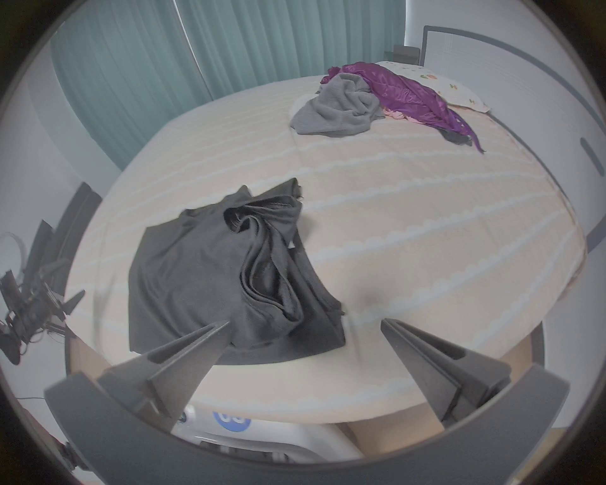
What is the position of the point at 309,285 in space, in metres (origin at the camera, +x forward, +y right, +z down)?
(0.169, 0.007, 0.045)

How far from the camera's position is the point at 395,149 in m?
0.27

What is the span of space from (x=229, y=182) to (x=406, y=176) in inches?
12.24

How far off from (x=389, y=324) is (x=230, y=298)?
0.505 feet

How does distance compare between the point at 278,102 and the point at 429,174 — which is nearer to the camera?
the point at 429,174

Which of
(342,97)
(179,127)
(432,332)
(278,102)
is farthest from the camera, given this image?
(179,127)

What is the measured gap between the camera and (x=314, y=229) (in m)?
0.21

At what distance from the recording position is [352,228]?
20.0 cm

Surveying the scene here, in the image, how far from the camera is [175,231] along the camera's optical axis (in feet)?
0.70

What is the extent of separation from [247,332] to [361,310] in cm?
11.6

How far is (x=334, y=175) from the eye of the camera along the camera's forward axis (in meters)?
0.25

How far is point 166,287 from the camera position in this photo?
18.0 cm

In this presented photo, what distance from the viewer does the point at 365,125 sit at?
0.29 metres

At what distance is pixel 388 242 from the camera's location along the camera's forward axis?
0.603 ft

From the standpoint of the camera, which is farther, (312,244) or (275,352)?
(312,244)

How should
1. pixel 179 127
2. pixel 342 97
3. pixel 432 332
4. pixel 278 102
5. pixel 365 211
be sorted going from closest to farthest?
pixel 432 332 → pixel 365 211 → pixel 342 97 → pixel 278 102 → pixel 179 127

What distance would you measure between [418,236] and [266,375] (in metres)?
0.23

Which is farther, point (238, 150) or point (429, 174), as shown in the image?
point (238, 150)

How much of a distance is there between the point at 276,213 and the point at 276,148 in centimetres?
21.1

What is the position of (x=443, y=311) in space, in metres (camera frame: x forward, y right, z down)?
(0.134, 0.151, 0.074)

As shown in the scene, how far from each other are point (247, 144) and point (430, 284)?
43.9 centimetres

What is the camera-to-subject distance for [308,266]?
0.598 ft

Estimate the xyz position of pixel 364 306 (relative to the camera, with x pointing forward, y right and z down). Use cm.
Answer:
(15.4, 6.3, 6.5)
